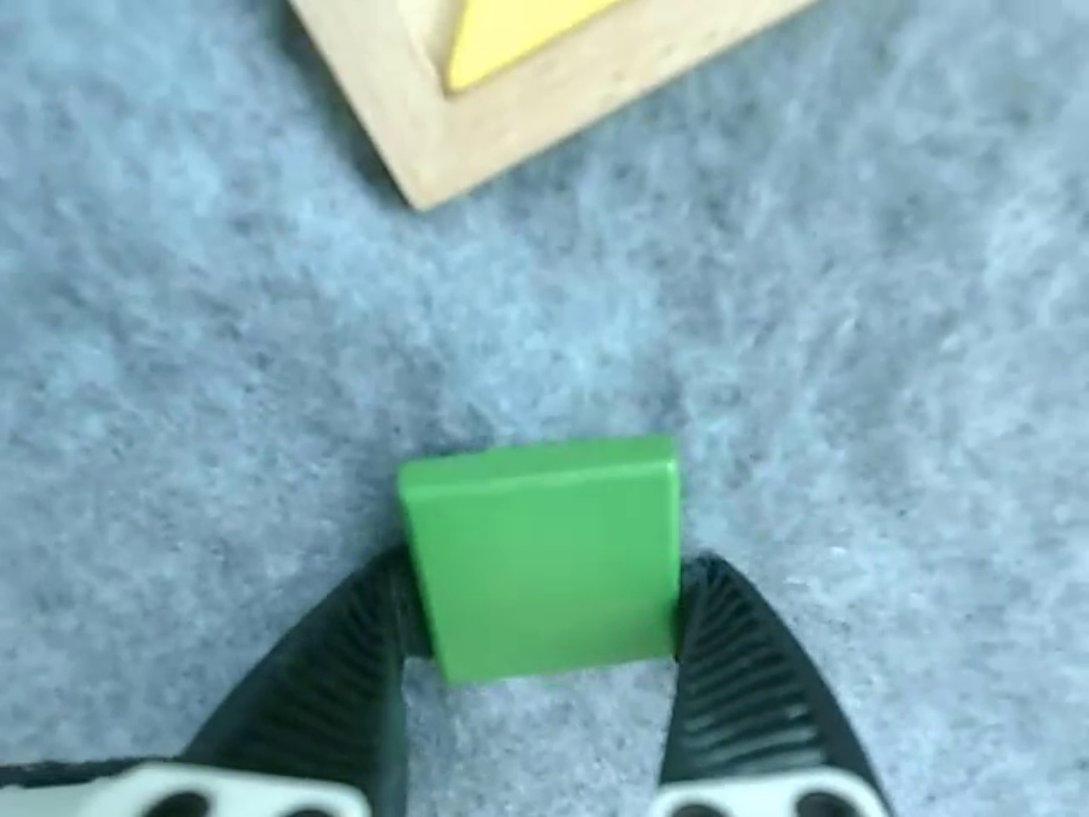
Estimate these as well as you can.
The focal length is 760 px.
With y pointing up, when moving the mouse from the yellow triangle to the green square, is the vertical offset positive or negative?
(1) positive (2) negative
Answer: 2
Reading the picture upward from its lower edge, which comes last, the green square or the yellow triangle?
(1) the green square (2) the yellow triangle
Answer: 2
